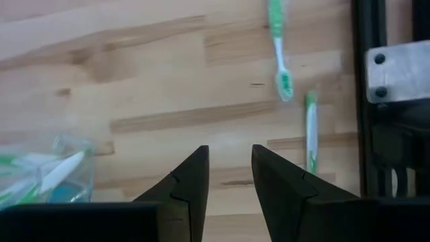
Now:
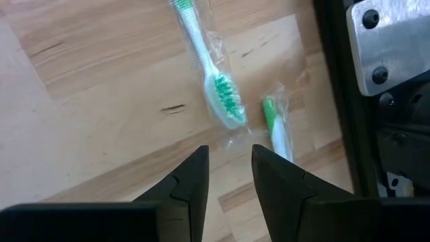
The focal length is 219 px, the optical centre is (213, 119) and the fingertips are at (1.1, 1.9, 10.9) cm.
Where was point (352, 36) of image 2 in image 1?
[365, 66]
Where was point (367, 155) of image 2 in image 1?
[368, 143]
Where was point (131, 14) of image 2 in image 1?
[251, 36]
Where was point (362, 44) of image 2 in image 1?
[371, 72]
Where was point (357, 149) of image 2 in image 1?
[364, 140]
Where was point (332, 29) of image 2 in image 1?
[360, 61]
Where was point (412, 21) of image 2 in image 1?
[413, 65]
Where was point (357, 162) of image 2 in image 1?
[363, 149]
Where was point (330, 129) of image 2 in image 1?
[349, 123]
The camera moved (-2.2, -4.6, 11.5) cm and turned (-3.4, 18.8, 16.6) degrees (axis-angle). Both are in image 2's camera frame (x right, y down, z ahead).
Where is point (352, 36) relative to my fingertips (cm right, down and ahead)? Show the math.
In image 1: (365, 66)
Lens distortion: small
With the camera's turn undone = (365, 66) rotated by (3.4, -18.8, -16.6) degrees = (259, 33)
Parallax in x = 259 - 352 = -93 px
Pixels from centre = 259 - 213 = 46 px
Depth = (focal length * move right - pixels from centre * move ahead) / parallax = (219 * (-2.2) - 46 * 11.5) / (-93) = (-481.8 - 529) / (-93) = -1010.8 / (-93) = 10.9 cm
Right of the camera = (x - centre x) * depth / focal length = (352 - 213) * 10.9 / 219 = 6.9 cm
Down from the camera = (y - centre y) * depth / focal length = (36 - 119) * 10.9 / 219 = -4.1 cm
Offset = (right, down, depth) - fingertips = (6.9, -4.1, 10.9) - (1.1, 1.9, 10.9) = (5.8, -6.0, 0.0) cm
Between the fingers? no
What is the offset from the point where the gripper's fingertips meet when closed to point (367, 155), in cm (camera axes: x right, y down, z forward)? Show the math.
In image 1: (368, 143)
Lens distortion: small
With the camera's turn undone = (368, 143) rotated by (3.4, -18.8, -16.6) degrees = (277, 98)
Parallax in x = 277 - 367 = -90 px
Pixels from centre = 277 - 213 = 64 px
Depth = (focal length * move right - pixels from centre * move ahead) / parallax = (219 * (-2.2) - 64 * 11.5) / (-90) = (-481.8 - 736) / (-90) = -1217.8 / (-90) = 13.5 cm
Right of the camera = (x - centre x) * depth / focal length = (367 - 213) * 13.5 / 219 = 9.5 cm
Down from the camera = (y - centre y) * depth / focal length = (155 - 119) * 13.5 / 219 = 2.2 cm
Offset = (right, down, depth) - fingertips = (9.5, 2.2, 13.5) - (1.1, 1.9, 10.9) = (8.4, 0.3, 2.6) cm
Between the fingers? no
